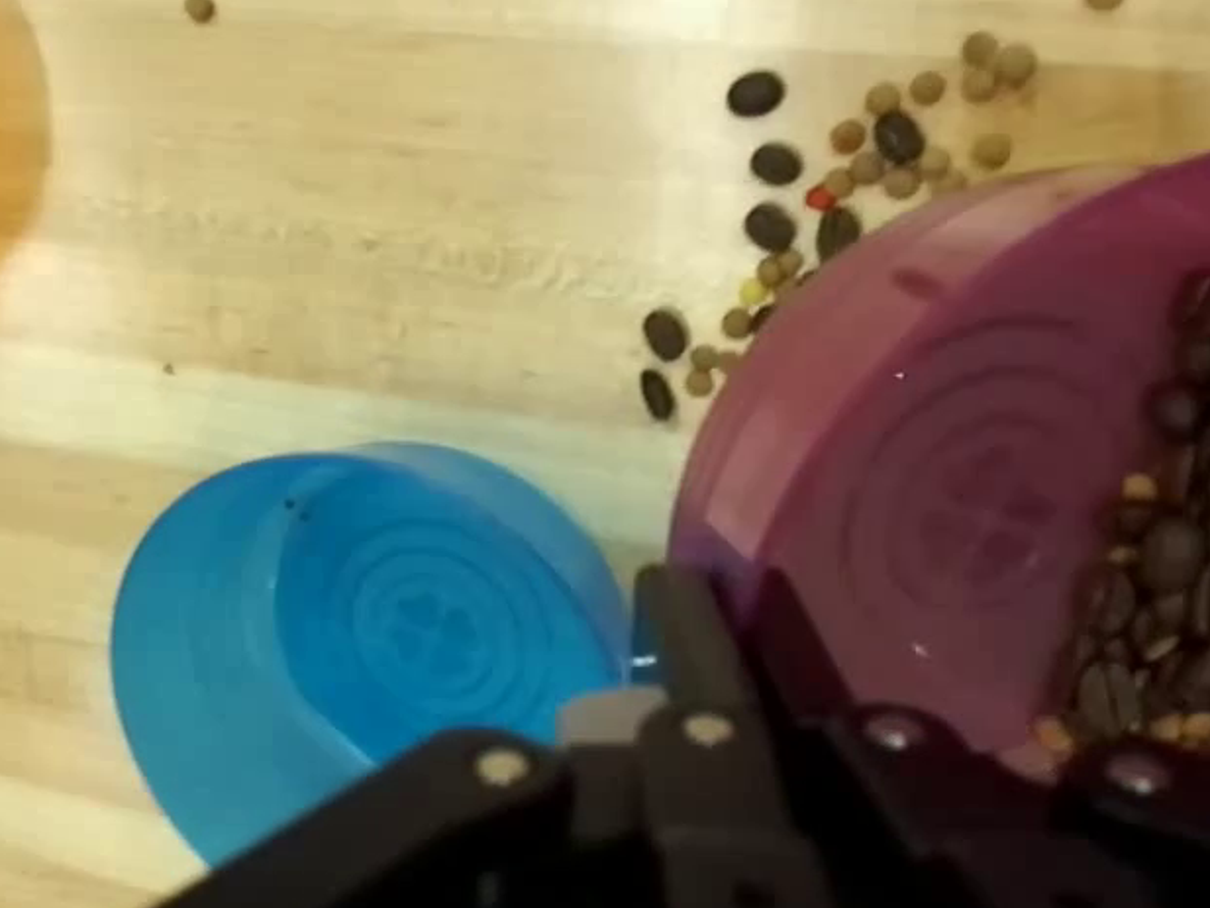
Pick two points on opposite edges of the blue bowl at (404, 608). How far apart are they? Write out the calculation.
Physical size ≈ 11.5 cm
Edges: (115, 707), (586, 531)
Size in the image = √((586 − 115)² + (707 − 531)²) = 503 px
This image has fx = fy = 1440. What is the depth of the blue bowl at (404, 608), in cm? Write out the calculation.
Distance from the camera = focal length × physical size / size in the image = 1440 × 11.5 / 503 = 32.9 cm
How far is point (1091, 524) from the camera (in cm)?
20.4
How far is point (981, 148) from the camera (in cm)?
26.0
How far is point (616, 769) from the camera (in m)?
0.128
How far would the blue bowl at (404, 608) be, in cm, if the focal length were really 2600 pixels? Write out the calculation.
Distance from the camera = focal length × physical size / size in the image = 2600 × 11.5 / 503 = 59.4 cm
